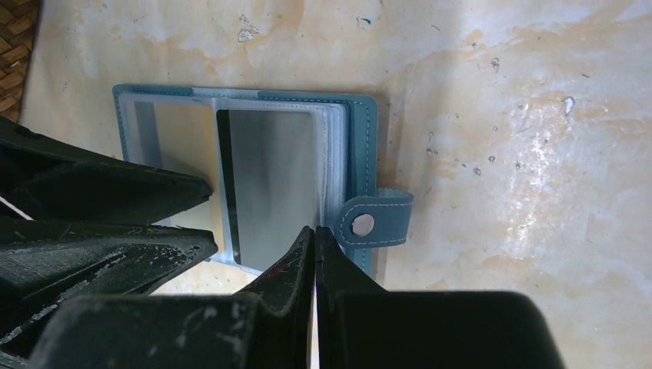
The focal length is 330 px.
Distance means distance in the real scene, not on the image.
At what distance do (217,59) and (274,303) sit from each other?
137 millimetres

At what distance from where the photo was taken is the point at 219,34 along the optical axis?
16.1 cm

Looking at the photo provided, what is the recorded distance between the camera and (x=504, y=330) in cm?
3.2

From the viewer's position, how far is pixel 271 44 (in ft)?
0.503

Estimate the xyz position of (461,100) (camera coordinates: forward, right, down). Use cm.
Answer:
(13.3, 5.4, -3.5)

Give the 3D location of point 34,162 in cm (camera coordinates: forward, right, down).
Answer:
(14.0, -12.4, -1.0)

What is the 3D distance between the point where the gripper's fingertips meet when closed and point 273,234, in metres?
0.036

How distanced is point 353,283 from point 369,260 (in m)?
0.077

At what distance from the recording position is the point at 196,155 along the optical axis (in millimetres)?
184

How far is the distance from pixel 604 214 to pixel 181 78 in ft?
0.668

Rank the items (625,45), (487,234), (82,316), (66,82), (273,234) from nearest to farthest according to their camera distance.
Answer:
(82,316), (625,45), (487,234), (273,234), (66,82)

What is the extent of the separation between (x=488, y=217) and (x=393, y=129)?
0.056 meters

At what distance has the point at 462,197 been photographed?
0.473ft

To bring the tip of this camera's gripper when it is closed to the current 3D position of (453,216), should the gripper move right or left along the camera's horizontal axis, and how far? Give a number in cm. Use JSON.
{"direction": "right", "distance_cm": 6.1}

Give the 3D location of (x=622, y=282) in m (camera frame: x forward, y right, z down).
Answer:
(0.132, 0.119, 0.038)

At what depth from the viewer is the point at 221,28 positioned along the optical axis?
16.0 cm

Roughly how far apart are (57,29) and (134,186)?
0.121m

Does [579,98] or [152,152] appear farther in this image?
[152,152]

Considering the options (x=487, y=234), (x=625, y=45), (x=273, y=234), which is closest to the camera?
(x=625, y=45)

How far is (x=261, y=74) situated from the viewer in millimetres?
160

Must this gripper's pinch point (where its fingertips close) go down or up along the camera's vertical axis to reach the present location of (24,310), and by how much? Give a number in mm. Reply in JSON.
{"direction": "down", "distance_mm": 25}

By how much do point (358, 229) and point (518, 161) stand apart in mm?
70

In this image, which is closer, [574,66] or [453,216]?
[574,66]

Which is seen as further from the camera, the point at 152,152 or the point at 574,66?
the point at 152,152

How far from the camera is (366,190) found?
5.81 inches

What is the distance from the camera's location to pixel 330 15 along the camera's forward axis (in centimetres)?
14.1

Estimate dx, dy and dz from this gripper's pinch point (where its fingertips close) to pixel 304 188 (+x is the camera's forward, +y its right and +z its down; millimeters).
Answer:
(8, -6, -20)
